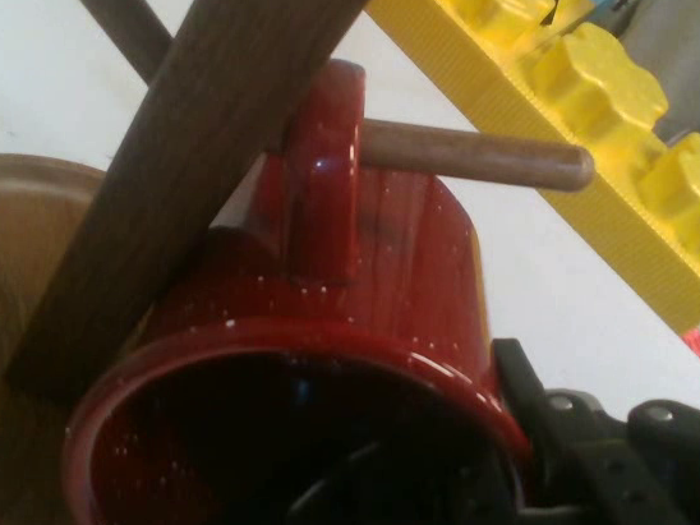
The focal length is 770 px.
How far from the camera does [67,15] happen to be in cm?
33.5

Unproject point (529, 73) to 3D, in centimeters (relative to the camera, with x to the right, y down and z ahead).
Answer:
(17.6, -18.6, 75.9)

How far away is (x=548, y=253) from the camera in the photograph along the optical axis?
0.433m

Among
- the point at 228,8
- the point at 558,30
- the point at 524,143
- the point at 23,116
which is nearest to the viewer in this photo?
the point at 228,8

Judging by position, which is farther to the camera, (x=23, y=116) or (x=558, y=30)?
(x=558, y=30)

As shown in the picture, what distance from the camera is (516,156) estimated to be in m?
0.148

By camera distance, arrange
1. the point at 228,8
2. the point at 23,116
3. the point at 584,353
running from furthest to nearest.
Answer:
the point at 584,353
the point at 23,116
the point at 228,8

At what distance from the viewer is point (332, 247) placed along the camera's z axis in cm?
13.8

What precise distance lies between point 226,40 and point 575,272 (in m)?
0.348

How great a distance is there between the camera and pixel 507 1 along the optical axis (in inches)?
29.15

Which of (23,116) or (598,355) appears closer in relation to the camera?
(23,116)

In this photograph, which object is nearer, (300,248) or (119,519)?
(300,248)

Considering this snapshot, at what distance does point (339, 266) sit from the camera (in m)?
0.139

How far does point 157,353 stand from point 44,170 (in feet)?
0.492

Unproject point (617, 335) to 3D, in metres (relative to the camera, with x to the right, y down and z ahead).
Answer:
(0.146, 0.040, 0.425)

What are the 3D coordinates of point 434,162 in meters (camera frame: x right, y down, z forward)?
(0.017, -0.020, 0.151)

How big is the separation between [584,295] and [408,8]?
0.426 meters

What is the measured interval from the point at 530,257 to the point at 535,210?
41 millimetres

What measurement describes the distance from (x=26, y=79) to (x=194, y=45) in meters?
0.209

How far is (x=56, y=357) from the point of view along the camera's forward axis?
207mm

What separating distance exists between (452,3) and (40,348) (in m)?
0.634

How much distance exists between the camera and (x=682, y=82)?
0.887m

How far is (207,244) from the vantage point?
6.43 inches
